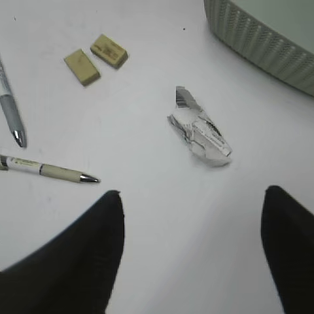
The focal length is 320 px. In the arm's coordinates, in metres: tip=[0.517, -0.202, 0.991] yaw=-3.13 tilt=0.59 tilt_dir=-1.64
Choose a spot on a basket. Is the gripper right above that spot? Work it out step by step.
Basket: at (300, 55)
Spot straight below the gripper: (178, 203)
Offset right in the image ≈ 0.103 m
Offset up in the image ≈ 0.128 m
Image right, in the arm's axes = (cos(yaw), sin(yaw)) = (cos(-3.13), sin(-3.13)) = (-1.000, -0.012)
Image up, in the arm's axes = (-sin(yaw), cos(yaw)) = (0.012, -1.000)
Move = offset right × image right + offset up × image up = 0.103 × (-1.000, -0.012) + 0.128 × (0.012, -1.000) = (-0.101, -0.129) m
New position = tip + move = (0.517, -0.202) + (-0.101, -0.129) = (0.416, -0.331) m
Distance to move = √((-0.101)² + (-0.129)²) = 0.164 m
Lined up (within 0.02 m)? 0.164 ≥ 0.02, so no
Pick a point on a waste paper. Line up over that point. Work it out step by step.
Waste paper: at (199, 134)
Spot straight below the gripper: (178, 203)
Offset right in the image ≈ 0.022 m
Offset up in the image ≈ 0.072 m
Image right, in the arm's axes = (cos(yaw), sin(yaw)) = (cos(-3.13), sin(-3.13)) = (-1.000, -0.012)
Image up, in the arm's axes = (-sin(yaw), cos(yaw)) = (0.012, -1.000)
Move = offset right × image right + offset up × image up = 0.022 × (-1.000, -0.012) + 0.072 × (0.012, -1.000) = (-0.021, -0.072) m
New position = tip + move = (0.517, -0.202) + (-0.021, -0.072) = (0.496, -0.274) m
Distance to move = √((-0.021)² + (-0.072)²) = 0.075 m
Lined up already (within 0.02 m)? 0.075 ≥ 0.02, so no
